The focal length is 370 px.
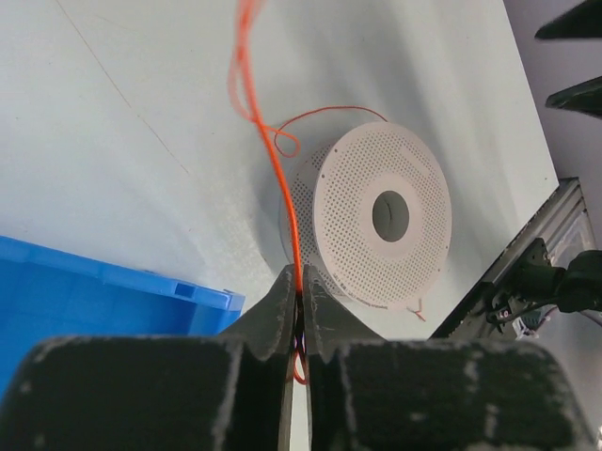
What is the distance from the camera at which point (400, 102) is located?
1.623ft

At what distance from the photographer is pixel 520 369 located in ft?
0.108

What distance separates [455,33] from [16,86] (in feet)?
1.886

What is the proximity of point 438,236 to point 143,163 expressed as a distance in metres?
0.325

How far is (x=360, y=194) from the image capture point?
1.201 ft

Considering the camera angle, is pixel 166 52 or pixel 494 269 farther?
pixel 494 269

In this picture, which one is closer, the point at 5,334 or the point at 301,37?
the point at 5,334

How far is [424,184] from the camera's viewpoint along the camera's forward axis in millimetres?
419

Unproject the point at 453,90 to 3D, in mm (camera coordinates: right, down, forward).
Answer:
(230, -212, 560)

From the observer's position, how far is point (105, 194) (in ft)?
0.995

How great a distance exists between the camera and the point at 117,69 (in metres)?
0.310

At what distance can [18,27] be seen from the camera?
10.84 inches

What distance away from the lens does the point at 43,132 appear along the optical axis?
281 millimetres

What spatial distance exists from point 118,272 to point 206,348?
0.651ft

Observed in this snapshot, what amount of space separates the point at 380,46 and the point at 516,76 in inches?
13.54

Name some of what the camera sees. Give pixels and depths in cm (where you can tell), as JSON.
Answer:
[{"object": "spool", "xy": [381, 224], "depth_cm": 41.4}, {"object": "wire", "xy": [275, 162]}]

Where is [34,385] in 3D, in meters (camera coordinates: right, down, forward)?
(-0.024, 0.014, 0.032)

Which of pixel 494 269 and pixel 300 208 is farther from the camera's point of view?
pixel 494 269
